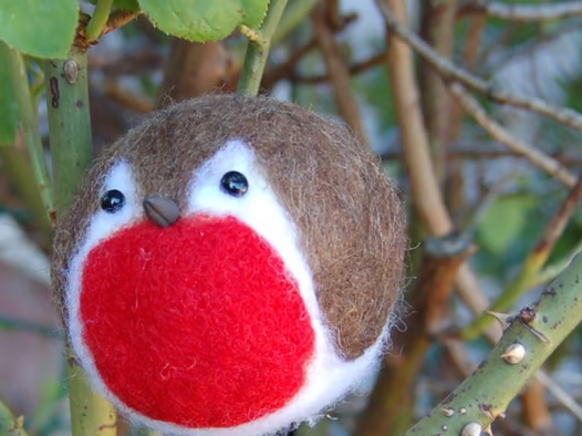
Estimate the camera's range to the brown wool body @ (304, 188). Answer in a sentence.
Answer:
The depth is 366 millimeters.
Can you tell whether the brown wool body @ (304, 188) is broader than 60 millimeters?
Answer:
Yes
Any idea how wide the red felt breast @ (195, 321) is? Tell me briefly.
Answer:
Approximately 54 millimeters.
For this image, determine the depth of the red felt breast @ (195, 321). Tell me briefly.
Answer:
About 358 millimeters from the camera.
